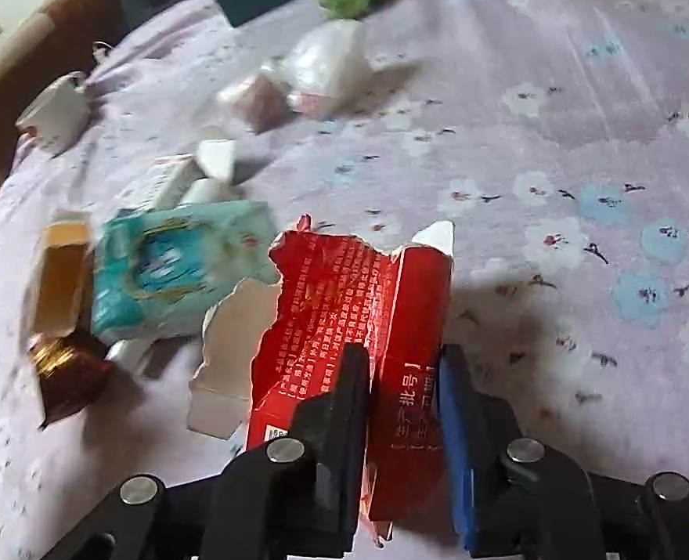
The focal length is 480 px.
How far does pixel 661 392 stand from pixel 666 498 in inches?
2.59

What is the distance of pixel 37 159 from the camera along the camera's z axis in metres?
0.527

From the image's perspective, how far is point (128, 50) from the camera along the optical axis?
56.6 centimetres

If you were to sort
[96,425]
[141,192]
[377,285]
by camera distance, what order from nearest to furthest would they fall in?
[377,285]
[96,425]
[141,192]

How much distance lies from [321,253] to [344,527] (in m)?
0.091

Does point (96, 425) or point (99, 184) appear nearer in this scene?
point (96, 425)

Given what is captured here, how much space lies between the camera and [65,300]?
0.196 m

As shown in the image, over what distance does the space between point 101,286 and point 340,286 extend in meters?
0.101

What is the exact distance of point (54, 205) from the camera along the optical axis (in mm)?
393

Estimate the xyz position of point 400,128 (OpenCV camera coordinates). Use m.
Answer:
(0.028, -0.076, 0.232)

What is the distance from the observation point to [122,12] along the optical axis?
1578 millimetres

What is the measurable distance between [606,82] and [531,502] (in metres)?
0.200

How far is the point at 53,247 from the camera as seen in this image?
18.9 cm

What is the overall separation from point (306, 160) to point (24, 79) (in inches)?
68.34

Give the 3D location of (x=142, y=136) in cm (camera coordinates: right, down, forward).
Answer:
(-18.1, -12.1, 38.5)

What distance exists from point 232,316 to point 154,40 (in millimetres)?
551

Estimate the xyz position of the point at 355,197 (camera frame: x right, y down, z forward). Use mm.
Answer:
(5, -37, 217)

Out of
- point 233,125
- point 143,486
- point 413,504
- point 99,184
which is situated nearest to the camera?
point 143,486

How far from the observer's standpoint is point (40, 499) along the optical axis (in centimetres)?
19.3

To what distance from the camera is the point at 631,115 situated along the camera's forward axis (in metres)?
0.172

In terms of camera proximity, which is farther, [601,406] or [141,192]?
[141,192]

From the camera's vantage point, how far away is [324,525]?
0.070 meters

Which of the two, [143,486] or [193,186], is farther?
[193,186]
